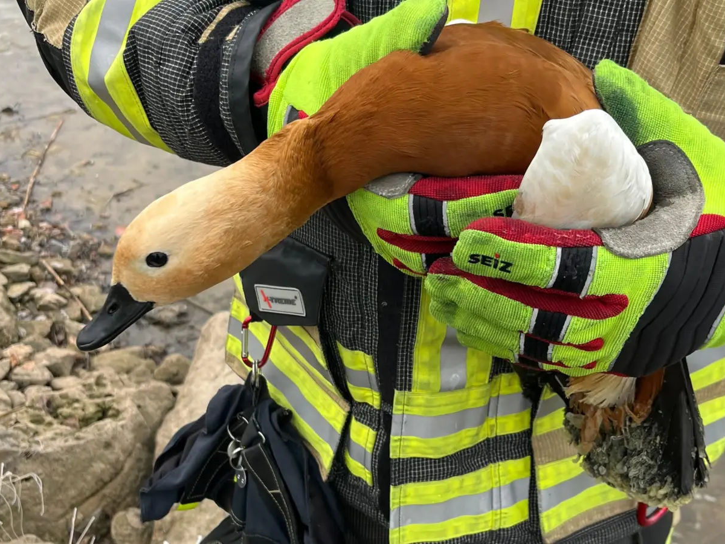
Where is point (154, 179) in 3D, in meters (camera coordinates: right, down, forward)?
(-1.22, -0.55, 4.19)

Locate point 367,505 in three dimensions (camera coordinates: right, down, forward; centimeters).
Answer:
(1, 42, 126)

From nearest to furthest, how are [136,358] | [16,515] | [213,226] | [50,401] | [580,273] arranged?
[580,273] < [213,226] < [16,515] < [50,401] < [136,358]

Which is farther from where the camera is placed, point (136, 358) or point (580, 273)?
point (136, 358)

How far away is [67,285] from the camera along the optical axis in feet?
11.2

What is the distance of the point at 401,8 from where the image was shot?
0.90 m

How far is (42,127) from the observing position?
4.68 m

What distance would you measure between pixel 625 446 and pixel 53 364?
7.68 ft

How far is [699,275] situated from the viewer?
0.81 m

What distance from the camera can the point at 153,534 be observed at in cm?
216

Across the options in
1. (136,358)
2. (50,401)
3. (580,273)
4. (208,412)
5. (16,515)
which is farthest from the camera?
(136,358)

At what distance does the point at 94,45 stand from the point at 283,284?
1.61 ft

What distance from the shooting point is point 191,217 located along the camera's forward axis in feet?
3.02

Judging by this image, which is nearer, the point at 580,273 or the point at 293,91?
the point at 580,273

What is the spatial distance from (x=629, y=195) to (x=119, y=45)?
2.74ft

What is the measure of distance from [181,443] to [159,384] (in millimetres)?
1132

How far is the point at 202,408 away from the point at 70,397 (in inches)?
17.2

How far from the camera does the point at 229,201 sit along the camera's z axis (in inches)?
36.7

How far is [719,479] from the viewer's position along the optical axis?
8.49 ft

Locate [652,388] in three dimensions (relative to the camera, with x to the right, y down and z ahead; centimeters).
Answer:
(45, 18, 107)

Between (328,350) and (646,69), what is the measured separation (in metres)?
0.67

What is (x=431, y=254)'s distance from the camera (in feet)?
2.97

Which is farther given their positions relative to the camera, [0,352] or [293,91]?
[0,352]
